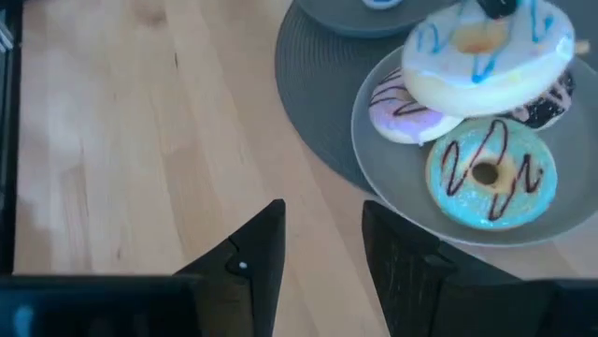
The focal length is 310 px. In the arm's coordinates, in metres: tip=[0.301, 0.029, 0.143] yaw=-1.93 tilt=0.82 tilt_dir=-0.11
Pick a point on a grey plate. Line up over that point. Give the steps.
Grey plate: pixel (391, 162)
Where the gripper would land: (359, 269)
Gap right in the picture ≈ 0.034 m
Gap up in the picture ≈ 0.085 m
Picture right, in the arm's axes = (cos(yaw), sin(yaw)) = (cos(-1.93), sin(-1.93)) = (-0.352, -0.936)
Picture up, in the arm's axes = (-sin(yaw), cos(yaw)) = (0.936, -0.352)
Move = gap right × picture right + gap up × picture up = 0.034 × (-0.352, -0.936) + 0.085 × (0.936, -0.352) = (0.068, -0.062) m
Goal = tip + move = (0.301, 0.029) + (0.068, -0.062) = (0.369, -0.033) m
Length of the move = √(0.068² + (-0.062)²) = 0.092 m
Lined up already (within 0.02 m)? 0.092 ≥ 0.02, so no
